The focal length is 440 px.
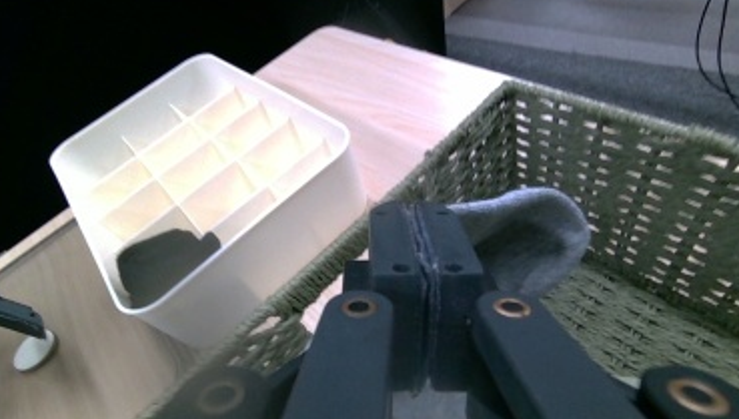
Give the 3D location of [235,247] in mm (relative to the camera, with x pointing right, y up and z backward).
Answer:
(-88, -25, -286)

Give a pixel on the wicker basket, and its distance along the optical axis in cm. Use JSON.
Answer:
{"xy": [647, 171], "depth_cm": 21.3}

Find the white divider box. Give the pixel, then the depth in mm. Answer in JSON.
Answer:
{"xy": [209, 185], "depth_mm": 385}

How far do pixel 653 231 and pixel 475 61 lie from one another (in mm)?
1483

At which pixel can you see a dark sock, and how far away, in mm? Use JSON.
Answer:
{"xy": [161, 261], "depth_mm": 284}

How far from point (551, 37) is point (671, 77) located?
43.5 cm

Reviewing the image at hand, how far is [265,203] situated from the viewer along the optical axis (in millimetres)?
360

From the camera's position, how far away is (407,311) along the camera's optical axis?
0.08m

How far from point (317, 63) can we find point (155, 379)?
40.9 centimetres

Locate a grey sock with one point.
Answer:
[531,239]

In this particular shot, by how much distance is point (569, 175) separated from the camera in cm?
25.4

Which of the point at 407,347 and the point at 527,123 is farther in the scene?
the point at 527,123

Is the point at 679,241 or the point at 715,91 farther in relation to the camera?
the point at 715,91

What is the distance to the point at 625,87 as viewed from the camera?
1285mm

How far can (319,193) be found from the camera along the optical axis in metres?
0.32

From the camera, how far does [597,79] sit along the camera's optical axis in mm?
1342

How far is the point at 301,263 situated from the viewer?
13.42 inches

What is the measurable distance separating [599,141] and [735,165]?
5.8 cm

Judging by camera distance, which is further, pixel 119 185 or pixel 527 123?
pixel 119 185

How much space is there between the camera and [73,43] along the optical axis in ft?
3.39

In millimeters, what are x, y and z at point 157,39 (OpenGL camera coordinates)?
(-566, 454, -1153)
